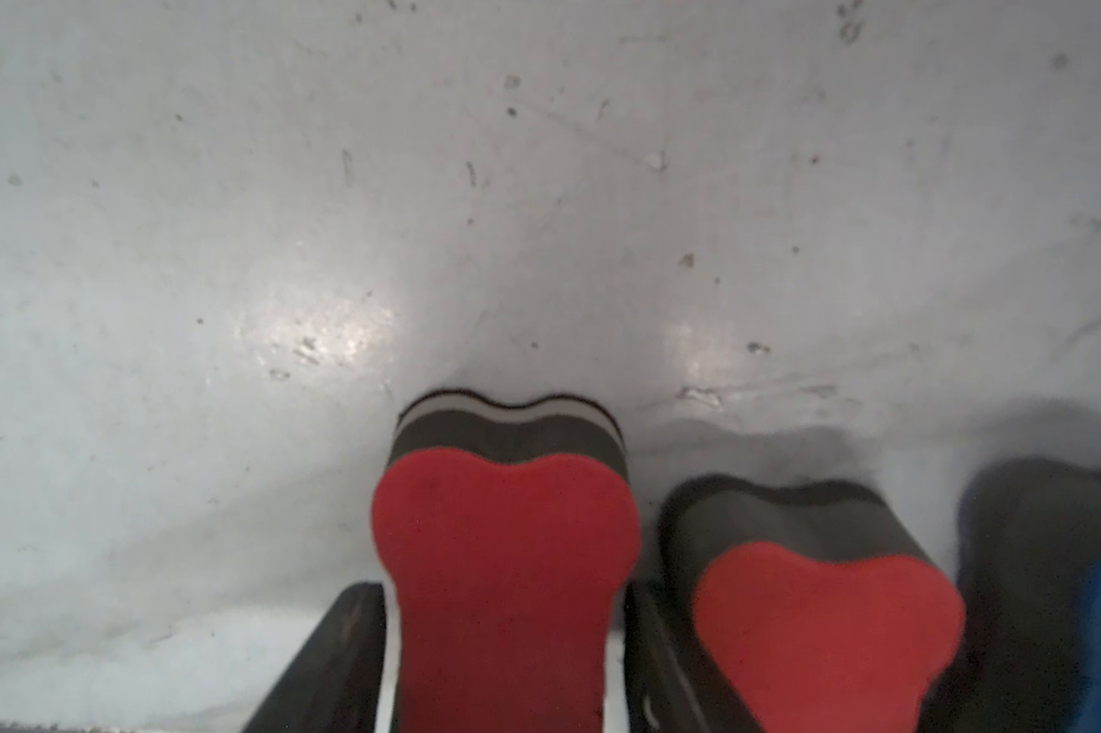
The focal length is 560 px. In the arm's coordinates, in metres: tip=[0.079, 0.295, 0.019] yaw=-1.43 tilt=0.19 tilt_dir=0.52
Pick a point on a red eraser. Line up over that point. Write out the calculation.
Red eraser: pixel (505, 626)
Where the gripper would land: (506, 615)
Gap right in the image ≈ 0.001 m
Gap up in the image ≈ 0.010 m
Image right, in the arm's axes = (cos(yaw), sin(yaw)) = (cos(-1.43), sin(-1.43)) = (0.140, -0.990)
Image up, in the arm's axes = (-sin(yaw), cos(yaw)) = (0.990, 0.140)
Move = gap right · image right + gap up · image up = 0.001 · (0.140, -0.990) + 0.010 · (0.990, 0.140) = (0.010, 0.000) m
Target = tip + move = (0.079, 0.295) + (0.010, 0.000) = (0.089, 0.295) m
Length of the move = √(0.010² + 0.000²) = 0.010 m
Already lined up (within 0.02 m)? 0.010 < 0.02, so yes
